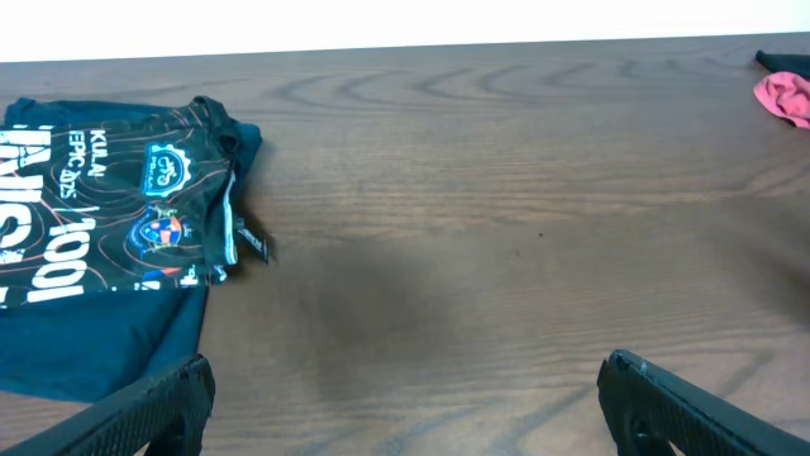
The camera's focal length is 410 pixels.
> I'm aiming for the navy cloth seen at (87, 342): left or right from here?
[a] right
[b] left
b
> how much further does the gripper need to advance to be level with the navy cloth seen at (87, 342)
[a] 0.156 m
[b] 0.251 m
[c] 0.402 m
a
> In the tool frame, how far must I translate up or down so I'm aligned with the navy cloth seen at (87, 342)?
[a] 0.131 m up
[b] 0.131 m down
b
